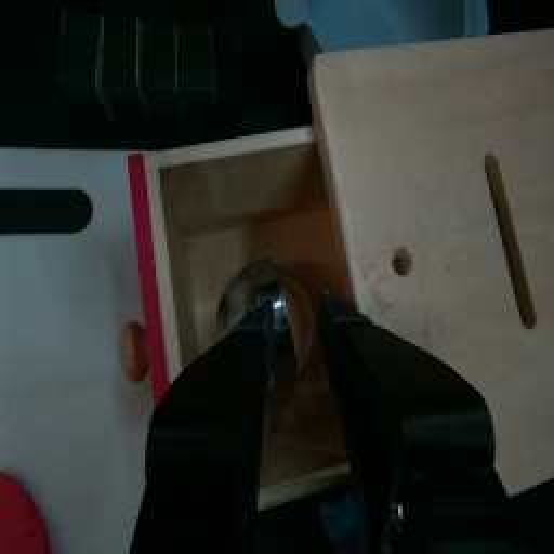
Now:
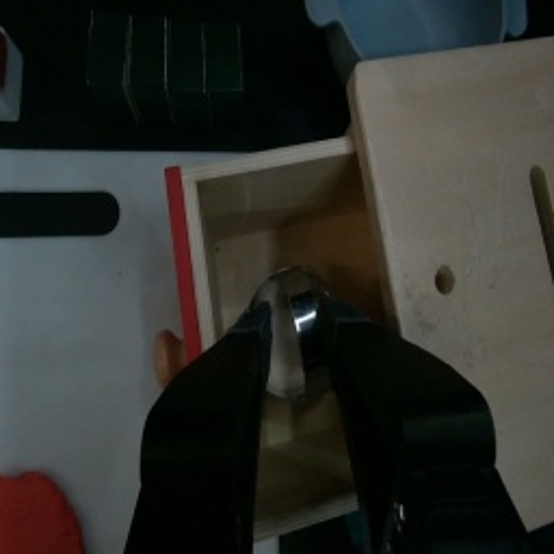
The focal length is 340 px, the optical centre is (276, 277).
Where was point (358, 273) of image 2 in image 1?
[330, 269]
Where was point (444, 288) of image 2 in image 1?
[401, 270]
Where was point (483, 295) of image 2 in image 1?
[440, 276]
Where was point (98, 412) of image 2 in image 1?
[68, 409]
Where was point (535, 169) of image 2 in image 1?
[490, 158]
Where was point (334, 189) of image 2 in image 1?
[301, 182]
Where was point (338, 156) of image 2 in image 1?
[299, 146]
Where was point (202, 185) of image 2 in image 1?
[165, 173]
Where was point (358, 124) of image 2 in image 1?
[317, 112]
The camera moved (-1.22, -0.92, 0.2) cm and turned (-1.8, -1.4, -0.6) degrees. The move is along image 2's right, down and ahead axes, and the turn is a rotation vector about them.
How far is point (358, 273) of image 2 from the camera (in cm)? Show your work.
In image 1: (330, 269)
Lens distortion: small
Corrected for the turn = (330, 269) rotated by (1.8, 1.4, 0.6) degrees = (339, 259)
Disparity in x = 339 - 358 = -19 px
Pixels from centre = 339 - 276 = 63 px
Depth = (focal length · move right - pixels from centre · move ahead) / disparity = (340 · (-1.22) - 63 · 0.2) / (-19) = (-414.8 - 12.6) / (-19) = -427.4 / (-19) = 22.5 cm
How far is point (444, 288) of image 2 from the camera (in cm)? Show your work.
In image 1: (401, 270)
Lens distortion: small
Corrected for the turn = (401, 270) rotated by (1.8, 1.4, 0.6) degrees = (411, 261)
Disparity in x = 411 - 444 = -33 px
Pixels from centre = 411 - 276 = 135 px
Depth = (focal length · move right - pixels from centre · move ahead) / disparity = (340 · (-1.22) - 135 · 0.2) / (-33) = (-414.8 - 27) / (-33) = -441.8 / (-33) = 13.4 cm
